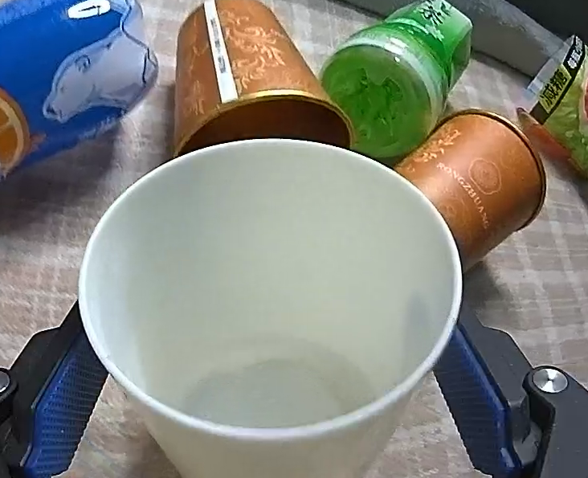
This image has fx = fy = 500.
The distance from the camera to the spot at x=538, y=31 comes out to 36.8 centimeters.
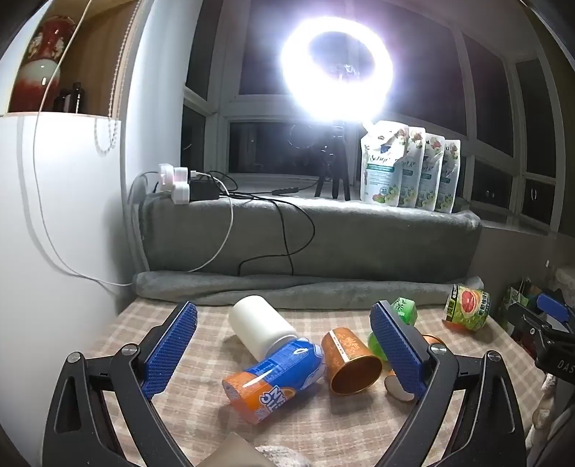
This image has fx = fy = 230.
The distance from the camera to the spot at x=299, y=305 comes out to 41.9 centimeters.
